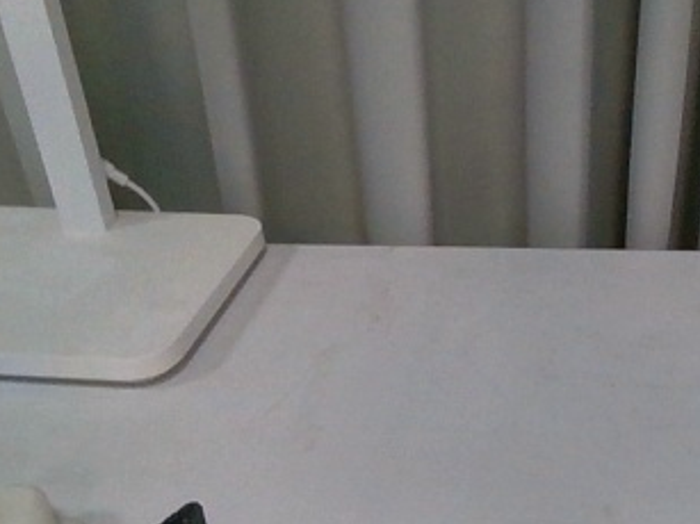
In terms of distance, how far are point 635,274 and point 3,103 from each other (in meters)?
0.403

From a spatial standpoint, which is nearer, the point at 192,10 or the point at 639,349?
the point at 639,349

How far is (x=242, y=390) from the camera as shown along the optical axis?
42.8 cm

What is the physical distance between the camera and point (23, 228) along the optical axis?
0.570 m

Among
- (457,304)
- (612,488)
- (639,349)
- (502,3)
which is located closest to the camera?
(612,488)

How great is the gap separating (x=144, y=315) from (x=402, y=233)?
188mm

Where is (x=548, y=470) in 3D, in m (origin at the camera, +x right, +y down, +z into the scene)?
(0.080, 0.084, 0.355)

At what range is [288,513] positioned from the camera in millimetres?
350

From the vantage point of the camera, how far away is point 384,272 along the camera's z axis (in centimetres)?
52.6

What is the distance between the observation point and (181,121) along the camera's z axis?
60.9 centimetres

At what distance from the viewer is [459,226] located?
59.8 centimetres

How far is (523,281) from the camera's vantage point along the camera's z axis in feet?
1.646

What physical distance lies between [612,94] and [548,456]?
0.844ft

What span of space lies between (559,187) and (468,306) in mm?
119

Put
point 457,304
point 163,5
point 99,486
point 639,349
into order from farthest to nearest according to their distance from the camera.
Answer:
point 163,5 > point 457,304 > point 639,349 > point 99,486

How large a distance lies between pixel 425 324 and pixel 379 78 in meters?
0.163

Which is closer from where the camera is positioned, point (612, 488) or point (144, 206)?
point (612, 488)

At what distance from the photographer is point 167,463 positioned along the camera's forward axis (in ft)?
1.262

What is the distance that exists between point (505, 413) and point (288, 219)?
26.9 cm

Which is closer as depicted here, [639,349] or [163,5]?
[639,349]

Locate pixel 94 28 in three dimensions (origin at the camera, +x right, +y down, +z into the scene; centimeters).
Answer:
(-15.3, -14.2, 59.5)

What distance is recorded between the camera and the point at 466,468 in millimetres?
362

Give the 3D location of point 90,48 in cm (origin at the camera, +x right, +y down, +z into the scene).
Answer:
(-15.7, -13.0, 60.0)
